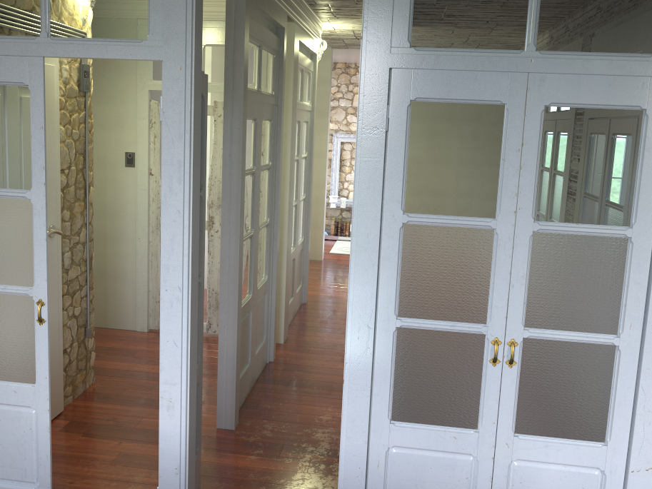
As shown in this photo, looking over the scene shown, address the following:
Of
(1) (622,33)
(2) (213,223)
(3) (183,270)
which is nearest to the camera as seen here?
(1) (622,33)

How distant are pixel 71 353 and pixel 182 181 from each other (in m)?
2.29

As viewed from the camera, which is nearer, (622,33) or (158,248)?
(622,33)

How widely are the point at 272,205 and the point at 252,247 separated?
0.64 meters

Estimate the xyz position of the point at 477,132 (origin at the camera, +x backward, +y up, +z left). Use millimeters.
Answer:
(-2434, 434, -586)

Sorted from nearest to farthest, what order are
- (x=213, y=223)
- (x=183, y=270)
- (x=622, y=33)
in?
(x=622, y=33)
(x=183, y=270)
(x=213, y=223)

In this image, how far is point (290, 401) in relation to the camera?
4535 millimetres

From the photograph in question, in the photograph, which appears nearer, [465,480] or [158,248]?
[465,480]

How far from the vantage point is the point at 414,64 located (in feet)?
7.85

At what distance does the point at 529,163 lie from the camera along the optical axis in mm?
2417

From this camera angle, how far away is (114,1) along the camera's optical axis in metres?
2.52

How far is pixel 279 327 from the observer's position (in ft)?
18.6

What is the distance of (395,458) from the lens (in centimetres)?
272

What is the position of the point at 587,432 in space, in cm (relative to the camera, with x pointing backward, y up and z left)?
(-260, -76, -105)

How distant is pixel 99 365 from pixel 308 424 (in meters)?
1.85

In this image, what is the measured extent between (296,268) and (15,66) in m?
4.05

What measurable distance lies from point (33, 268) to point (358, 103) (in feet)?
5.23

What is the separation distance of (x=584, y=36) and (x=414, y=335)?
4.34 feet

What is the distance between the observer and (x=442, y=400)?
8.69 feet

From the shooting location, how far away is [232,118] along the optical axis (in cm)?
373

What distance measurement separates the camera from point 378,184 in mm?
2492

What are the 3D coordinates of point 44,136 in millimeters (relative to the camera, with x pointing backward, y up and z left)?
(-2645, 456, 1190)

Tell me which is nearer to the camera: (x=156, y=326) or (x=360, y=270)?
(x=360, y=270)
